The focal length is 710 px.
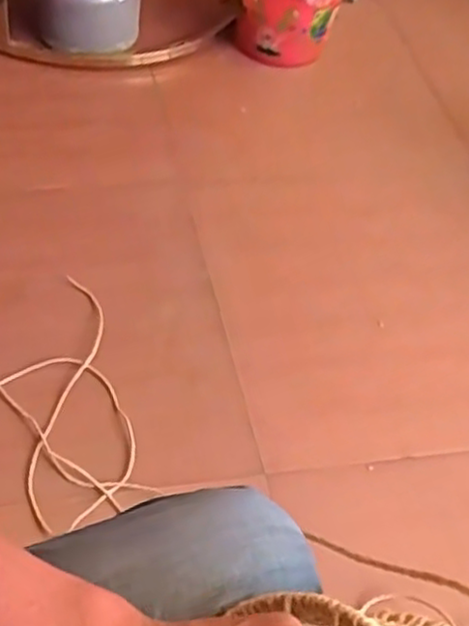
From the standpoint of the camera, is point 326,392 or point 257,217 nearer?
point 326,392

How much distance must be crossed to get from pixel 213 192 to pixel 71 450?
556 mm

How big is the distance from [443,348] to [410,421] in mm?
170

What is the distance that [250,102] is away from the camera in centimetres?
146.6

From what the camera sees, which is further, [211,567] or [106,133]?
[106,133]

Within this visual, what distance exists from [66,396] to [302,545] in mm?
621

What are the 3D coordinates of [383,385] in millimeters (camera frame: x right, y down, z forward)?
(227, 117, 1138)

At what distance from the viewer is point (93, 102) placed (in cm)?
142.8

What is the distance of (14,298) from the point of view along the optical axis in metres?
1.079

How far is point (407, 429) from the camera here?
43.02 inches

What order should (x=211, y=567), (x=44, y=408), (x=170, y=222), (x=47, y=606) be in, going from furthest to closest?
(x=170, y=222), (x=44, y=408), (x=211, y=567), (x=47, y=606)

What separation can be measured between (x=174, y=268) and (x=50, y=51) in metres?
0.569

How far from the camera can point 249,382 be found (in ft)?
3.551

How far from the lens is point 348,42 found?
5.252ft

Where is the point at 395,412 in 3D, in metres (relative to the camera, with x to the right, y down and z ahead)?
(0.240, 0.154, 1.111)

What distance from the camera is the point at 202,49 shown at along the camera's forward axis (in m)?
1.521

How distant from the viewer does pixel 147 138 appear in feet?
4.639

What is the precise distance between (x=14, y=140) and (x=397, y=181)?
71.3 cm

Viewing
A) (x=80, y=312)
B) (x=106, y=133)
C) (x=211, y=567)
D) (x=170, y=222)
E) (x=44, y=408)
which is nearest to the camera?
(x=211, y=567)

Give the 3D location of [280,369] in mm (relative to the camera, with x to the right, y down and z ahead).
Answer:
(69, 90, 1109)

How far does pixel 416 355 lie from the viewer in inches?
46.92

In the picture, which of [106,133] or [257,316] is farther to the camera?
[106,133]

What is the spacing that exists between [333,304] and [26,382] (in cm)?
51.3
